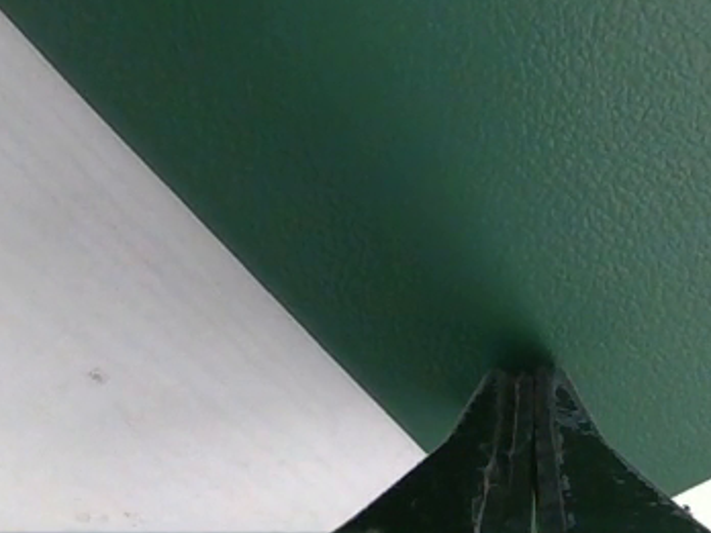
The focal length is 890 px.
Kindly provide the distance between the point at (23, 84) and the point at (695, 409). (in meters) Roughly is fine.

0.12

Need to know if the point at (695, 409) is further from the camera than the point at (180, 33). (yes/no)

Yes

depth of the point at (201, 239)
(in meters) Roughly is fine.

0.14

